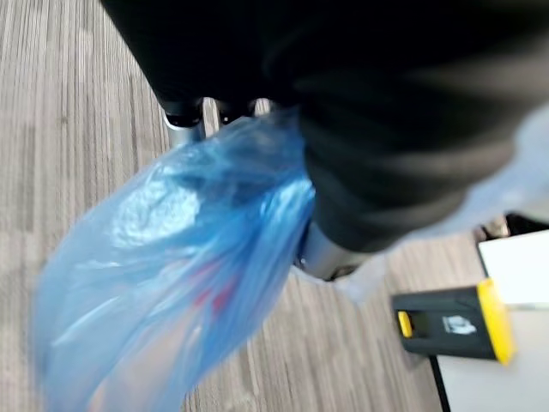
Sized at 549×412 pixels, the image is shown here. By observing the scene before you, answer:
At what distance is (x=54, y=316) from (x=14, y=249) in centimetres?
47.1

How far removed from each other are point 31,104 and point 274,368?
816 millimetres

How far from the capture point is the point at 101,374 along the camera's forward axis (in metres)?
0.143

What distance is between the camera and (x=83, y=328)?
0.396 ft

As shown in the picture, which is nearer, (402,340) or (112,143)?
(112,143)

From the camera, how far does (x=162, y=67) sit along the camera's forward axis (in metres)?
0.086

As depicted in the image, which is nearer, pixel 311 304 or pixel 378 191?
pixel 378 191

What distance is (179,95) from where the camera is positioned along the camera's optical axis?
0.340 feet

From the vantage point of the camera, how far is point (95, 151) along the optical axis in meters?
0.565

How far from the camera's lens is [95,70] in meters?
0.605

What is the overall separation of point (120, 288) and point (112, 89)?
67.8 centimetres

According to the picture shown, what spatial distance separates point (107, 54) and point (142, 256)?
2.417 ft

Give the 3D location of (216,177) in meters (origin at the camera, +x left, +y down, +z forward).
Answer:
(0.030, -0.021, 0.125)

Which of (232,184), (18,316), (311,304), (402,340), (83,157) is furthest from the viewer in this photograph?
(402,340)

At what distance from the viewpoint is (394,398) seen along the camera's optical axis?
108.9cm

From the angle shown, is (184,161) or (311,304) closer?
(184,161)

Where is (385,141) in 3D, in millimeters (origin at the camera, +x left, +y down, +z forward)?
(-23, -17, 57)

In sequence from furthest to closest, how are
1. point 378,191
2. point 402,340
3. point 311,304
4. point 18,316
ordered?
point 402,340
point 311,304
point 18,316
point 378,191

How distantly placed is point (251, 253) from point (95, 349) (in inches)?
3.39

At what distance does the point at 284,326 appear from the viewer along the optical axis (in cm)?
80.3

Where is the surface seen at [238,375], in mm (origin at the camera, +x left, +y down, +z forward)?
(105, 385, 670)

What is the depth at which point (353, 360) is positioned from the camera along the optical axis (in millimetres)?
974

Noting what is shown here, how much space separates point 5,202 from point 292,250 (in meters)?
0.577
